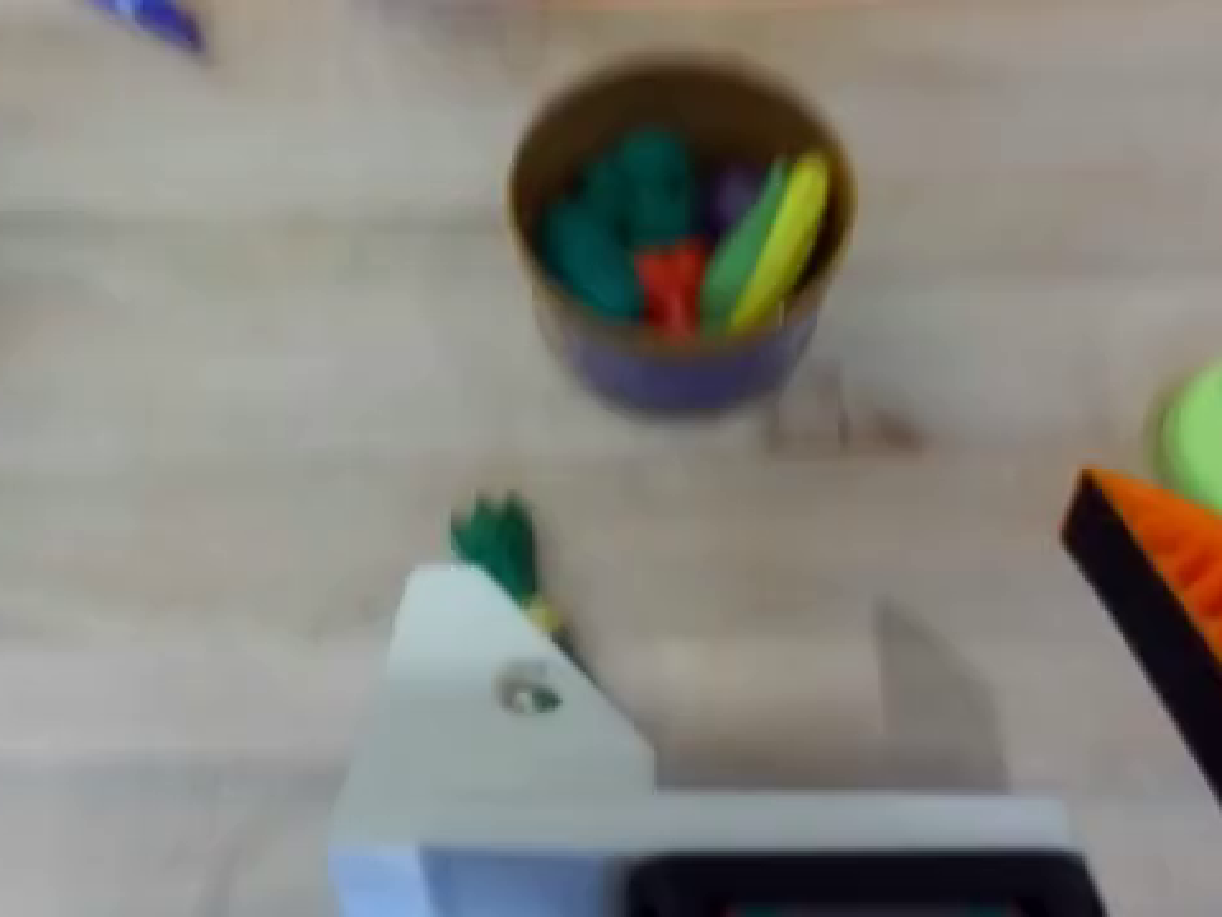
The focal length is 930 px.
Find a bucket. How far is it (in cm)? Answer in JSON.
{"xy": [742, 118], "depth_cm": 40.4}
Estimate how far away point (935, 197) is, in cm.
48.7
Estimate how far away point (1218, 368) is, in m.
0.44
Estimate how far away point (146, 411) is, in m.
0.44
